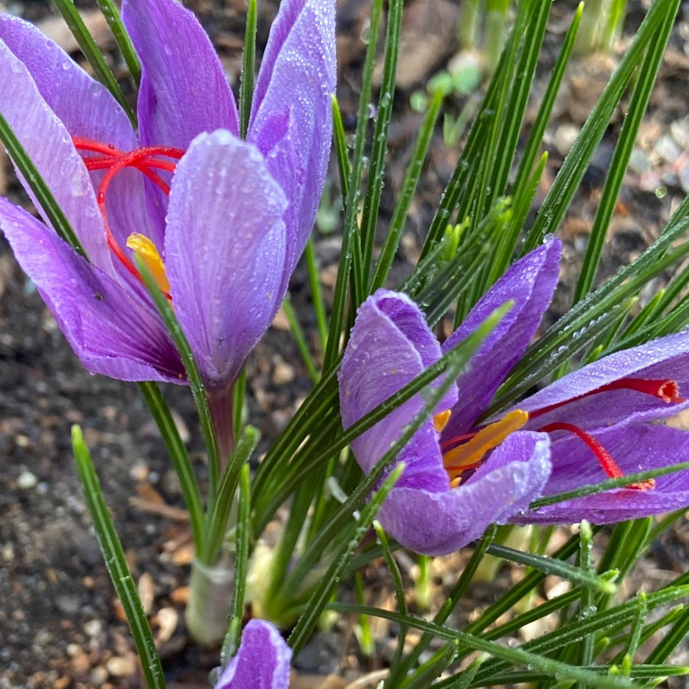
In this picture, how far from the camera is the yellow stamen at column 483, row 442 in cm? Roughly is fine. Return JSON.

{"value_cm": 19}

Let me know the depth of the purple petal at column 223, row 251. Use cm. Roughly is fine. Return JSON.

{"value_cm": 16}

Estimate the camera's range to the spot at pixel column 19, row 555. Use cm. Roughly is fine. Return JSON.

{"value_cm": 27}

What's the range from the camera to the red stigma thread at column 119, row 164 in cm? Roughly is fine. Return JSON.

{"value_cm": 18}

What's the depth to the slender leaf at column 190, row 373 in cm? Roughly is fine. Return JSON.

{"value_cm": 16}

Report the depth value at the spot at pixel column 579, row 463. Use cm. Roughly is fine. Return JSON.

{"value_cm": 18}

